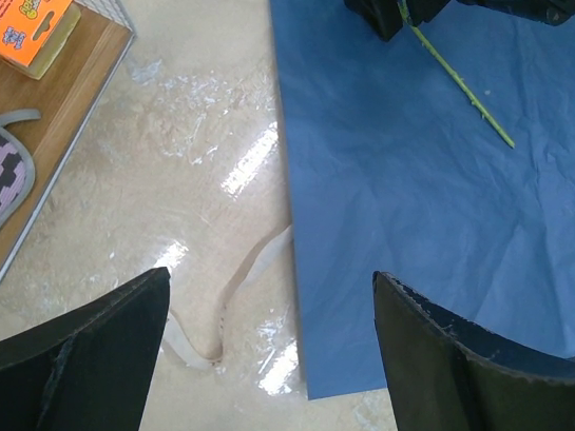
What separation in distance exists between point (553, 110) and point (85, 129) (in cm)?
47.3

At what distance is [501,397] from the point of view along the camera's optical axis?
0.06 meters

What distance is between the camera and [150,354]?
0.13 m

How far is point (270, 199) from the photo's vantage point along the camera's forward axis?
391mm

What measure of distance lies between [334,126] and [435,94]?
0.382 ft

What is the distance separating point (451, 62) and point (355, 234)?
0.687 feet

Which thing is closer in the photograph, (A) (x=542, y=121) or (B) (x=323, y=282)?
(B) (x=323, y=282)

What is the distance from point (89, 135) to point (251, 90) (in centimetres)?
15.6

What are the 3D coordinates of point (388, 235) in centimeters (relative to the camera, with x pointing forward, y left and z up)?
(38.9, -9.6, -1.9)

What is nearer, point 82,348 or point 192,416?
point 82,348

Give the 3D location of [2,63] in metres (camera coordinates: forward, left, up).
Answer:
(0.354, 0.247, 0.132)

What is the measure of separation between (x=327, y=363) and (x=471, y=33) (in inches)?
14.38

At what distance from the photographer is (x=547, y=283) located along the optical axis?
41.4 cm

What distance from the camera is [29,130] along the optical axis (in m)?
0.35

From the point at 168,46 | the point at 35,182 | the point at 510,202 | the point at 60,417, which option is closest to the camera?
the point at 60,417

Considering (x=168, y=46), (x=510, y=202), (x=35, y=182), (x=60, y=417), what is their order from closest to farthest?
(x=60, y=417) → (x=35, y=182) → (x=168, y=46) → (x=510, y=202)

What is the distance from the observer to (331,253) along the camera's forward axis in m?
0.38

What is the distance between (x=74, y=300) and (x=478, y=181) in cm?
40.2

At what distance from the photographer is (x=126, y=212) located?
0.38 meters

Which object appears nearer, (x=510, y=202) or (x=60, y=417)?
(x=60, y=417)

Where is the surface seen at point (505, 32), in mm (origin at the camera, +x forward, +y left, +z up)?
(430, -233, 196)

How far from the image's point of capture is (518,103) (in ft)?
1.40

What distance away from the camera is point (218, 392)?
14.78 inches
